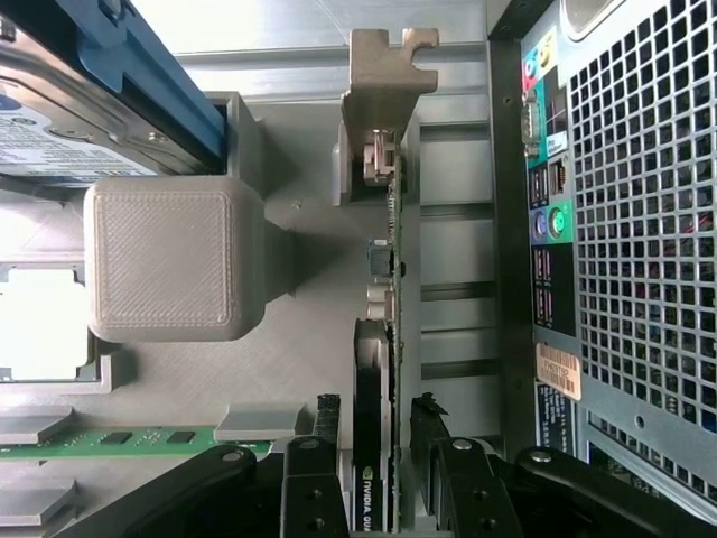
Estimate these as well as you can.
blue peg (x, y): Can't see any blue peg.
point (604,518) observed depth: 8.0 cm.
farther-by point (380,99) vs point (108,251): 2.7 cm.
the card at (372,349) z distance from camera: 14.3 cm.
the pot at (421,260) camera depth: No pot visible.
